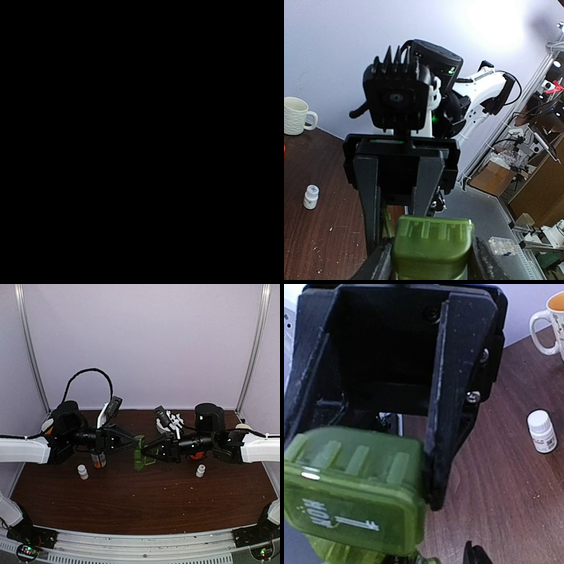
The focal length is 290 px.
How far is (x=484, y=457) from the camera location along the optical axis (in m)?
0.444

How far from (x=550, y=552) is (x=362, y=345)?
0.988 feet

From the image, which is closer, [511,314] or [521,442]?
[521,442]

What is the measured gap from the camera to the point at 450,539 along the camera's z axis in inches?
14.68

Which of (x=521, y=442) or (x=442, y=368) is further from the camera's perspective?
(x=521, y=442)

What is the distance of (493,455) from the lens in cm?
43.8

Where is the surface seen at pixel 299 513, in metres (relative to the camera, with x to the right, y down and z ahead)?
(-0.034, 0.025, 0.073)

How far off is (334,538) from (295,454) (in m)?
0.027

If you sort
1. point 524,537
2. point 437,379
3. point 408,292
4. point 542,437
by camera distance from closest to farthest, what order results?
point 437,379 < point 408,292 < point 524,537 < point 542,437

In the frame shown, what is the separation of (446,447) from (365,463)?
0.022 m

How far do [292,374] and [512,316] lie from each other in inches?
25.99

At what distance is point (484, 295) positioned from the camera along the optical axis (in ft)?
0.355

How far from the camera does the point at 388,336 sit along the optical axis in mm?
125

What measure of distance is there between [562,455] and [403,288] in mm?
344

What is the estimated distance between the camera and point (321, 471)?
6.6cm

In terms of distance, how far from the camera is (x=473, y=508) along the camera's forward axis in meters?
0.390

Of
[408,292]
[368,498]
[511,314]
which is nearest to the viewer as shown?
[368,498]

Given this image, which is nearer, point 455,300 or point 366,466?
point 366,466

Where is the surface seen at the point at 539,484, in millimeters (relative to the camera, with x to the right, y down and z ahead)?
(153, 83, 361)

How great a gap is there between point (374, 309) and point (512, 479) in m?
0.336

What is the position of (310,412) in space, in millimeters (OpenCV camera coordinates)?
(-36, -3, 87)

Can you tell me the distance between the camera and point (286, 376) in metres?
0.696

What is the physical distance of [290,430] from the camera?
0.078 meters
